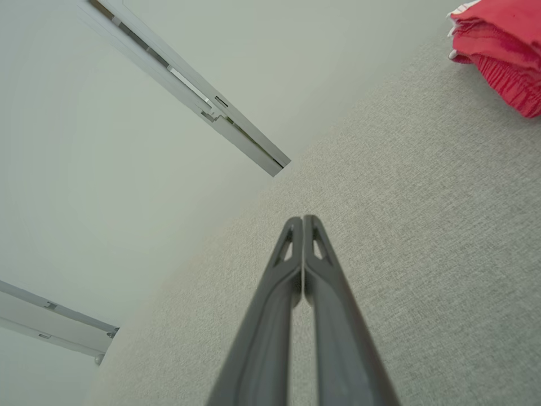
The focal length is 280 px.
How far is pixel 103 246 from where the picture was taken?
970 mm

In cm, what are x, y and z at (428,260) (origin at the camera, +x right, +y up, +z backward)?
(10.6, -3.8, -17.9)

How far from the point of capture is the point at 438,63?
0.301m

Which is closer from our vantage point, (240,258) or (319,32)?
(240,258)

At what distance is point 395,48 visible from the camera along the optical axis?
62.9 cm

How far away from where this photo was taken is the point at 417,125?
0.262m

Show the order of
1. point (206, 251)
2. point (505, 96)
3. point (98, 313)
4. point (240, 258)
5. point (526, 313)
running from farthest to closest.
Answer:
point (98, 313), point (206, 251), point (240, 258), point (505, 96), point (526, 313)

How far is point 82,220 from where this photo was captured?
0.906m

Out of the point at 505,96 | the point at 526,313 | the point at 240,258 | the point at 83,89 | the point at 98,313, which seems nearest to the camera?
the point at 526,313

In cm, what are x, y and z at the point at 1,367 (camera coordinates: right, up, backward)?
(-87.8, -53.6, -92.2)

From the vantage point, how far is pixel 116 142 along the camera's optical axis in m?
0.762

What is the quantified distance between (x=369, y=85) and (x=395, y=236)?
584 millimetres

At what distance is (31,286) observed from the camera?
1071mm

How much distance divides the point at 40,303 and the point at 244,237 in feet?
3.817

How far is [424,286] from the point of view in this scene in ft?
0.564

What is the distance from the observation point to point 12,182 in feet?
2.701

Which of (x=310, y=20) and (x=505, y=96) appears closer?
(x=505, y=96)

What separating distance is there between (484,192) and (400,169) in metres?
0.077

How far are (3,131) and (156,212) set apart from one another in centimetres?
42.8

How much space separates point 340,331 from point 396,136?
0.860 ft

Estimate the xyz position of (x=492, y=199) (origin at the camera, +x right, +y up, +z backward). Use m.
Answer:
(0.144, 0.002, -0.168)

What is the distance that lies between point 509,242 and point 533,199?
0.031 meters

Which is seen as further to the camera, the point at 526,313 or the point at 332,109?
the point at 332,109
